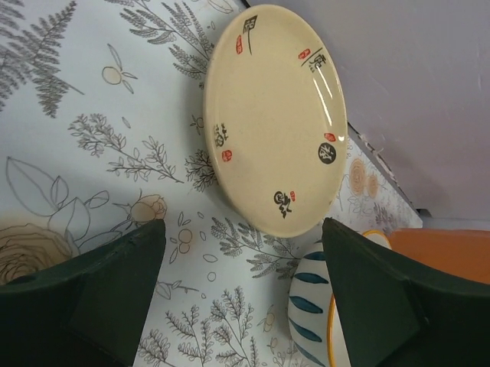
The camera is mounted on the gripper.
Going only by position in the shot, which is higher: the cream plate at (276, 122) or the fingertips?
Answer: the cream plate at (276, 122)
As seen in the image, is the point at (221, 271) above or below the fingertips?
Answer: below
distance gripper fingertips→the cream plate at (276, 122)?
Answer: 93 millimetres
